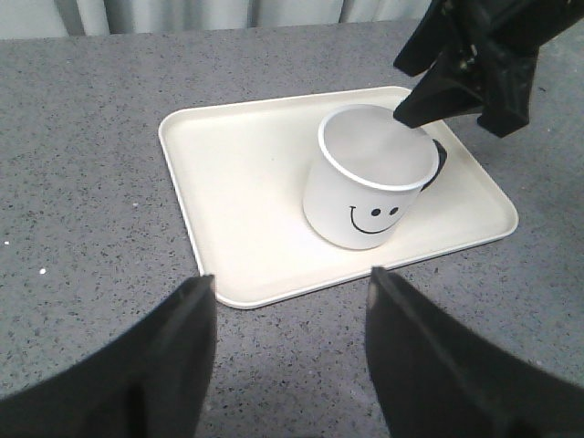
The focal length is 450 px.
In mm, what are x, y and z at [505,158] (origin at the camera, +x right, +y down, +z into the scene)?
(235, -45, 496)

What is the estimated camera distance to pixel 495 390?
2.63 inches

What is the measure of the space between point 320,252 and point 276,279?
0.046 metres

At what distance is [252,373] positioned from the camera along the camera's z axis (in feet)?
0.975

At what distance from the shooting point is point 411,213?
414 mm

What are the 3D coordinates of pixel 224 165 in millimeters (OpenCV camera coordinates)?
(-63, -31, 412)

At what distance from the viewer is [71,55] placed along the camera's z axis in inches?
18.83

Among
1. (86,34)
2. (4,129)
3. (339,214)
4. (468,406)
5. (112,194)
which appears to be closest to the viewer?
(468,406)

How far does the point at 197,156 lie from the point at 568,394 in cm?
37.7

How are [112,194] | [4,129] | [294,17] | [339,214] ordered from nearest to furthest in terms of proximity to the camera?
1. [339,214]
2. [112,194]
3. [4,129]
4. [294,17]

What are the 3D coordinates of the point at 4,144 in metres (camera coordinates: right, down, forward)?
(-0.246, -0.046, 0.385)

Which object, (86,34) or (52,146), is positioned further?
(86,34)

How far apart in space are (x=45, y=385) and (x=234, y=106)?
403mm

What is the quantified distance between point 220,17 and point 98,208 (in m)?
0.320

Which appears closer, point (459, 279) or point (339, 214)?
point (339, 214)

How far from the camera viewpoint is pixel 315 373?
0.998 ft

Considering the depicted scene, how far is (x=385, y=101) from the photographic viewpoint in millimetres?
519

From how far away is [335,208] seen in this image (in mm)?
340

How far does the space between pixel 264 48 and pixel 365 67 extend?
0.129 meters

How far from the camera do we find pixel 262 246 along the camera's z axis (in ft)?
1.183

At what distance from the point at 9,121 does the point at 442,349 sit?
17.22 inches

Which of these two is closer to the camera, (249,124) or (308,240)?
(308,240)

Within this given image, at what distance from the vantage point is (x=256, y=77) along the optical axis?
514 mm
